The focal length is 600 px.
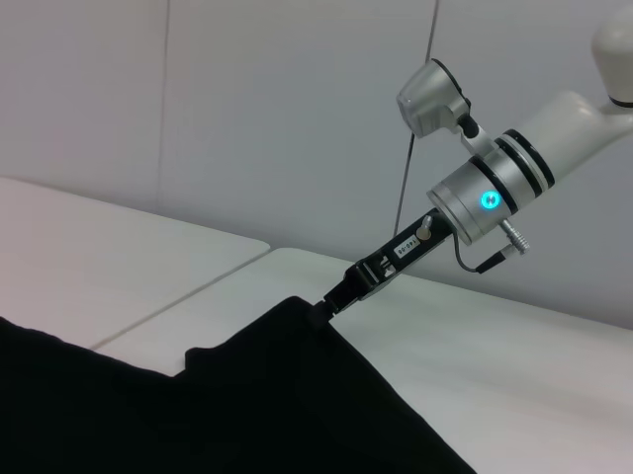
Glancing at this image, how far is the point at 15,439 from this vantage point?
379 millimetres

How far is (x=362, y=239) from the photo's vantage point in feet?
2.84

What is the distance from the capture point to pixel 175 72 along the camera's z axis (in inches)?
34.76

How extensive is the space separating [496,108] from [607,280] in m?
0.27

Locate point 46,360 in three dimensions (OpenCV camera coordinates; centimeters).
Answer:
(-20.4, 9.4, 47.3)

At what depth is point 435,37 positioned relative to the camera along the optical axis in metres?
0.77

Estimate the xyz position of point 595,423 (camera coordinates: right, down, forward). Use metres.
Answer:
(0.237, 0.152, 0.505)

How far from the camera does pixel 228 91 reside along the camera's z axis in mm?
868

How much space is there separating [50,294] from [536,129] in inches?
18.41

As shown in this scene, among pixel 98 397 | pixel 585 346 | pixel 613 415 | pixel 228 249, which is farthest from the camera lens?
pixel 228 249

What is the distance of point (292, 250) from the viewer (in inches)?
33.79

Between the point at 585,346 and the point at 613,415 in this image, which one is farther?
the point at 585,346

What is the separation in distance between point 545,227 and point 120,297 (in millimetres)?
533

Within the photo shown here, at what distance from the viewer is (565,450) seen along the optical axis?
460 mm

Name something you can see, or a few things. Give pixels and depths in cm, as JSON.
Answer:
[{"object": "pale wall", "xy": [247, 118], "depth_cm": 87.0}]

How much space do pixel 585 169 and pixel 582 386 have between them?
1.015 ft

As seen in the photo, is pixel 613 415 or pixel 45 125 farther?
pixel 45 125

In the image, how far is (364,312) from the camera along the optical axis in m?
0.67
